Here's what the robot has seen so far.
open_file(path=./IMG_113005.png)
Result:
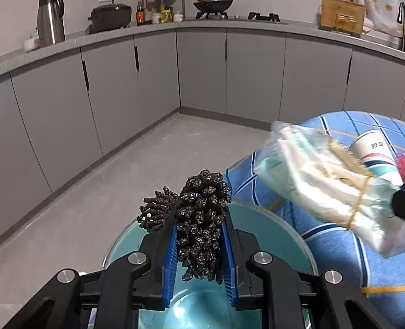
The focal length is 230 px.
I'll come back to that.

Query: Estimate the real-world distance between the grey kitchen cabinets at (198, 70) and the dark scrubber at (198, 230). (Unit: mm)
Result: 1731
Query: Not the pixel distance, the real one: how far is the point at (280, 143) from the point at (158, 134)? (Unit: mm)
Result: 1573
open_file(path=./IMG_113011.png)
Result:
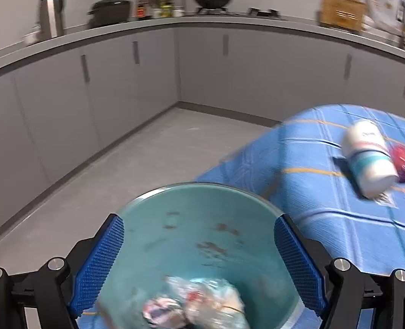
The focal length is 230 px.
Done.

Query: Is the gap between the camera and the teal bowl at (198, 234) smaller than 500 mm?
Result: yes
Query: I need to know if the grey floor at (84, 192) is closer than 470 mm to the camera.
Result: no
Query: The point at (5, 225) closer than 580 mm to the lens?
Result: no
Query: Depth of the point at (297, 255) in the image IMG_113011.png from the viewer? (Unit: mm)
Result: 86
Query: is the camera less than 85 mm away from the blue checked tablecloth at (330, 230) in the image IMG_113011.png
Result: no
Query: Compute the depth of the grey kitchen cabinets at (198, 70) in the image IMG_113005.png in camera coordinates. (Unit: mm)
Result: 1671
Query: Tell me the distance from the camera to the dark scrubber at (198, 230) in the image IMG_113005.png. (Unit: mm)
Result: 106
